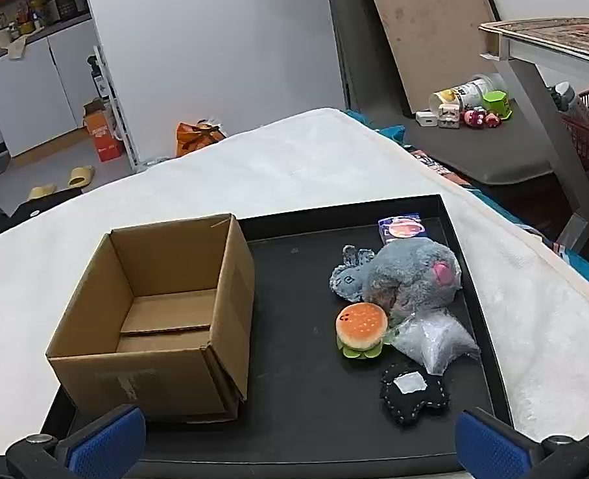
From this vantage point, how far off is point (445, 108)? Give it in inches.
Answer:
35.9 in
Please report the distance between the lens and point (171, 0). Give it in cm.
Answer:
156.7 cm
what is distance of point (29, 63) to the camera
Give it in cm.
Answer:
242.0 cm
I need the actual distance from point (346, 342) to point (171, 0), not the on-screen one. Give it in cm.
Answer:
157.8 cm
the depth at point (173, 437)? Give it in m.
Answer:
0.389 m
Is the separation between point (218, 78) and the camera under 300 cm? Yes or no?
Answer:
Yes
